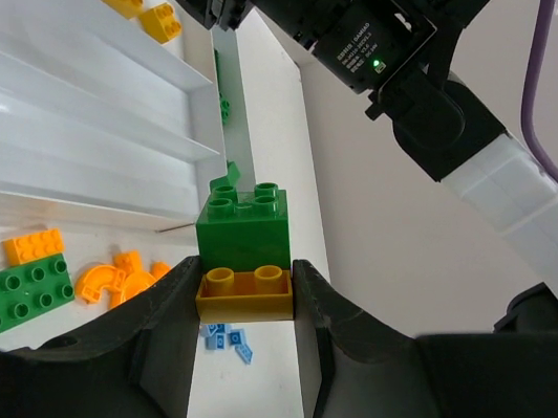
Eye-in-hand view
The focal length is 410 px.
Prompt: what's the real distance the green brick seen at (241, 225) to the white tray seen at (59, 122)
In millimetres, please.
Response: Around 211 millimetres.

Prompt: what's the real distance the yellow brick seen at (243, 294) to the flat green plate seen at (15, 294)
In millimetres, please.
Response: Around 160 millimetres.

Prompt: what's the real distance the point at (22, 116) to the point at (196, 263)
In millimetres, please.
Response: Around 197 millimetres.

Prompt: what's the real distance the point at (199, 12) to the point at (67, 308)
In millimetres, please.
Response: Around 227 millimetres.

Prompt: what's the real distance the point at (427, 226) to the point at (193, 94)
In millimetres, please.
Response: Around 571 millimetres.

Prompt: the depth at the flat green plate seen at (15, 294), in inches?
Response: Estimated at 8.7 inches.

